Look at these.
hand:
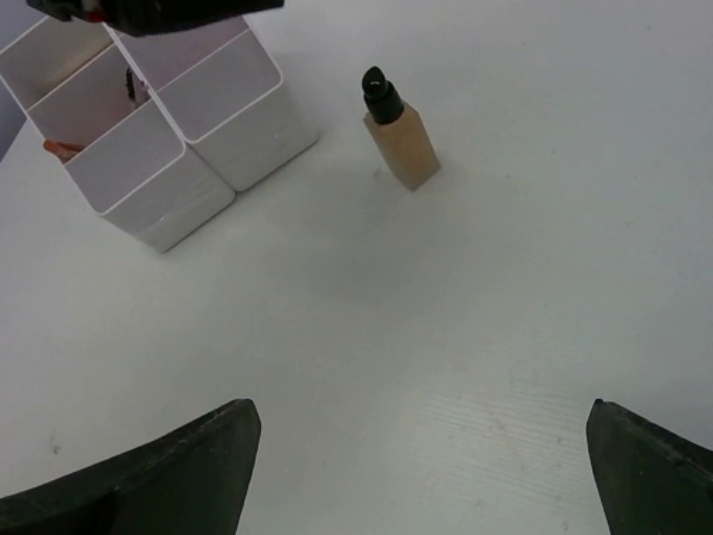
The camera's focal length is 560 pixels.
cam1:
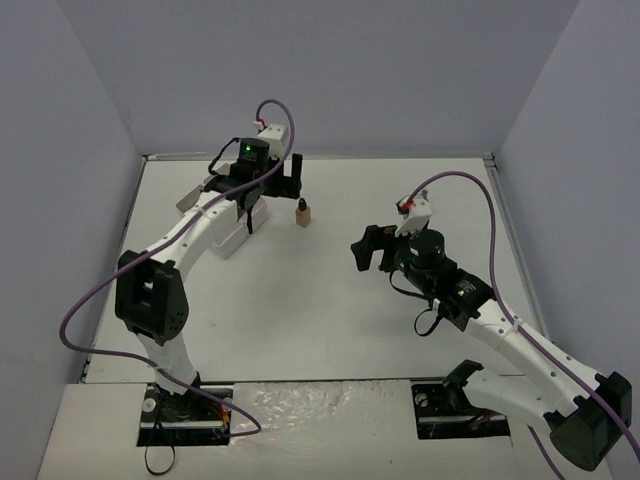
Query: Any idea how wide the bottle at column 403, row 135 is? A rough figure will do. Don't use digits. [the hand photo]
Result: thirty-six millimetres
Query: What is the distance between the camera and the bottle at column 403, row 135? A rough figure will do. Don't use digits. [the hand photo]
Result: three hundred ninety-two millimetres
